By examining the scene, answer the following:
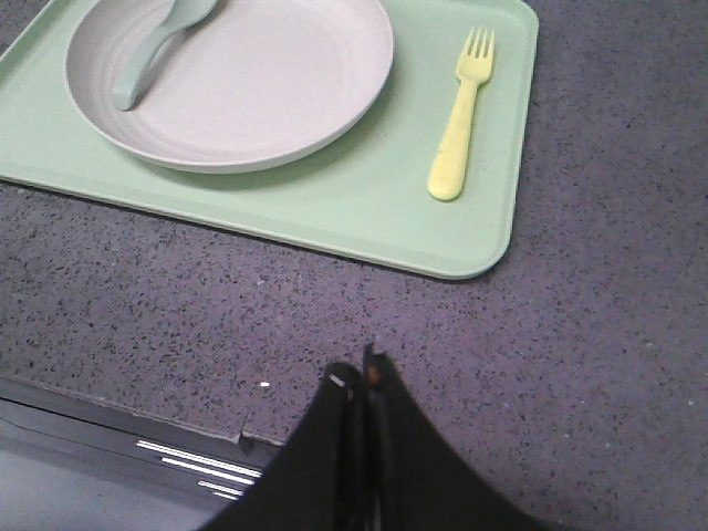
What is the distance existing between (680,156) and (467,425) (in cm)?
24.0

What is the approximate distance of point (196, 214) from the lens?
1.105 feet

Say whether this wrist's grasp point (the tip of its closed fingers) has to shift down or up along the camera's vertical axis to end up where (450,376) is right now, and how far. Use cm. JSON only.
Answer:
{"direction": "down", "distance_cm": 3.4}

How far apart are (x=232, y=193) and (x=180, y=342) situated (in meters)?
0.103

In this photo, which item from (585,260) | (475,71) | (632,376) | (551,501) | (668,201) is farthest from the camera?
(475,71)

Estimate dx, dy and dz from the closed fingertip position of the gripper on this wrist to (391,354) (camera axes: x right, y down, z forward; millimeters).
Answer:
(19, 24, 180)

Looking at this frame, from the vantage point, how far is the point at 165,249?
1.091 ft

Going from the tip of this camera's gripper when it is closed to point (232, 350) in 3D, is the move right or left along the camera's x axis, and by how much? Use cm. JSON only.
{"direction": "left", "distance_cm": 6.7}

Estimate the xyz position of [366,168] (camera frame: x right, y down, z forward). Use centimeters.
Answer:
(1.1, -5.6, 36.2)

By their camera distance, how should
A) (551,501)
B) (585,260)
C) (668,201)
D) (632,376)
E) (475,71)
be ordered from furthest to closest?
1. (475,71)
2. (668,201)
3. (585,260)
4. (632,376)
5. (551,501)

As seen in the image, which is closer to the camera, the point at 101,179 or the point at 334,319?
the point at 334,319

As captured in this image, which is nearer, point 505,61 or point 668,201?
point 668,201

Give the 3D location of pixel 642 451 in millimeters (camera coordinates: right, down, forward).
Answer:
(143, 98, 270)

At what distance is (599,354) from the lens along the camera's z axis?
0.972ft

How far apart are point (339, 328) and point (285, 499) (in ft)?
0.782

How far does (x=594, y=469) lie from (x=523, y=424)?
37mm

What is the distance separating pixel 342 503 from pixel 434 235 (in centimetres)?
27.4

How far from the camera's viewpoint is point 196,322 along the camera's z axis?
30.7 cm

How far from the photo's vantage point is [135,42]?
417 millimetres

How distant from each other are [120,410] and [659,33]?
1.535ft

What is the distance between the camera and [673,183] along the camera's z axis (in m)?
0.356

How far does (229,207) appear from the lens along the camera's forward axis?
1.134 ft

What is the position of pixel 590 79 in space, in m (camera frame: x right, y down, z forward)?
(0.178, -0.129, 0.407)

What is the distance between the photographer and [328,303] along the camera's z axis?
0.313m

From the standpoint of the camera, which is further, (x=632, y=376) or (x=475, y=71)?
(x=475, y=71)

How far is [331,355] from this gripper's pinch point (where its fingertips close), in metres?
0.182

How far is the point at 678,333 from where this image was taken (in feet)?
0.992
